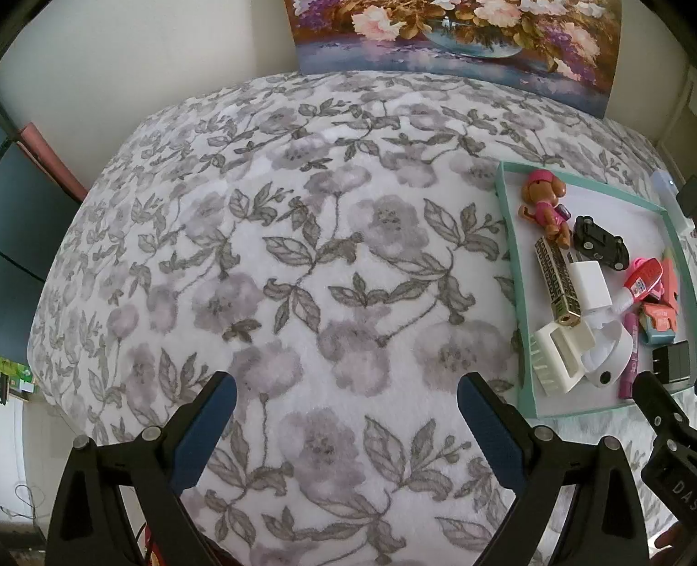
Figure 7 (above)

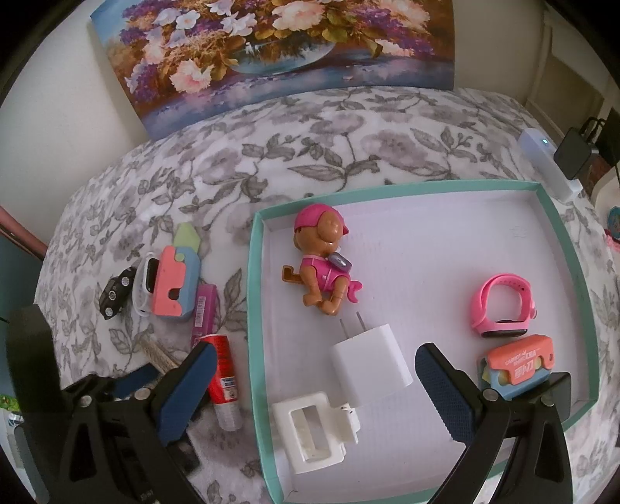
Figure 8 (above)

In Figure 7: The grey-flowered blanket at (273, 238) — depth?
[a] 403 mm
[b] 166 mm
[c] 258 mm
[c] 258 mm
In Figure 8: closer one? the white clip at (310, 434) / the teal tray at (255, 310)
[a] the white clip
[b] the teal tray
[a] the white clip
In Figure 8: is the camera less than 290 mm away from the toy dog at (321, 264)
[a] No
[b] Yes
[b] Yes
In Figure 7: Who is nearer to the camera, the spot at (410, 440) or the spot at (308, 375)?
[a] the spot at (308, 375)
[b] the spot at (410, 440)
[b] the spot at (410, 440)
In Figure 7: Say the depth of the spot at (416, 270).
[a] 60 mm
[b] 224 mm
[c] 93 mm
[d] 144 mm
[b] 224 mm
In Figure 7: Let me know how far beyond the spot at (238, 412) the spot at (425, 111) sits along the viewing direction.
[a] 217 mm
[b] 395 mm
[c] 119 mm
[c] 119 mm
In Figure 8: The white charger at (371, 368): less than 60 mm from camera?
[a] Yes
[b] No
[b] No
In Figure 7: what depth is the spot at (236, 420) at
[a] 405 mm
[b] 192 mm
[b] 192 mm
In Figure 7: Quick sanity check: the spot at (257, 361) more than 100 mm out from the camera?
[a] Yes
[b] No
[a] Yes
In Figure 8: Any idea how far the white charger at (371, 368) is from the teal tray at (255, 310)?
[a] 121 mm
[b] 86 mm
[b] 86 mm
